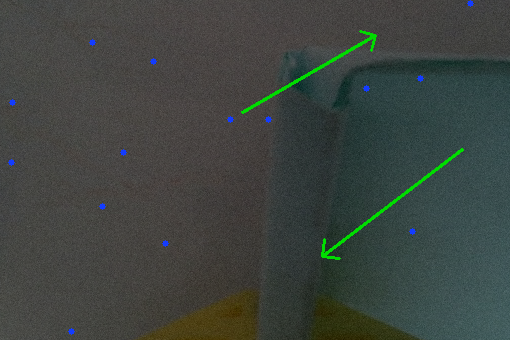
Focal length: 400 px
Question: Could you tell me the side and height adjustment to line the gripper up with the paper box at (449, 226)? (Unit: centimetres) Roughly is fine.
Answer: right: 5, up: 1

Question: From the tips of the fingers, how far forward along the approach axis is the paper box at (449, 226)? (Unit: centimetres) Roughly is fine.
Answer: 3

